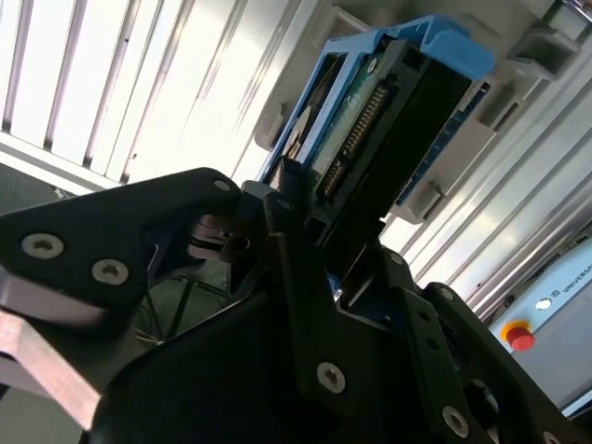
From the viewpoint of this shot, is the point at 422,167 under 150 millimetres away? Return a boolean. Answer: false
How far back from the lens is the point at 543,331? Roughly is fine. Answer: ~46 centimetres
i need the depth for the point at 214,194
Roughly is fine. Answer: ~10 centimetres
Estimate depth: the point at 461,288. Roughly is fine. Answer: ~47 centimetres
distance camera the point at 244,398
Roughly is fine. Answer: ~6 centimetres
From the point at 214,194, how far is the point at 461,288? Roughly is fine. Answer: ~45 centimetres
